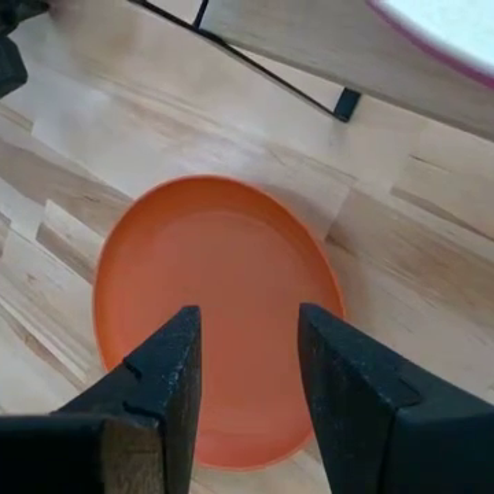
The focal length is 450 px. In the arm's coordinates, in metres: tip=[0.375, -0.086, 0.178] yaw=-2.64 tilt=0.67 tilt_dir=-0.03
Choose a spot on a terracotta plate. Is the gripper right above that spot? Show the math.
Terracotta plate: at (213, 302)
Spot straight below the gripper: (403, 270)
Gap right in the image ≈ -0.125 m
Gap up in the image ≈ -0.028 m
Image right, in the arm's axes = (cos(yaw), sin(yaw)) = (cos(-2.64), sin(-2.64)) = (-0.877, -0.481)
Image up, in the arm's axes = (-sin(yaw), cos(yaw)) = (0.481, -0.877)
Move = gap right × image right + gap up × image up = -0.125 × (-0.877, -0.481) + (-0.028) × (0.481, -0.877) = (0.096, 0.085) m
New position = tip + move = (0.375, -0.086) + (0.096, 0.085) = (0.471, -0.001) m
Length of the move = √(0.096² + 0.085²) = 0.128 m
Lined up (within 0.02 m)? 0.128 ≥ 0.02, so no
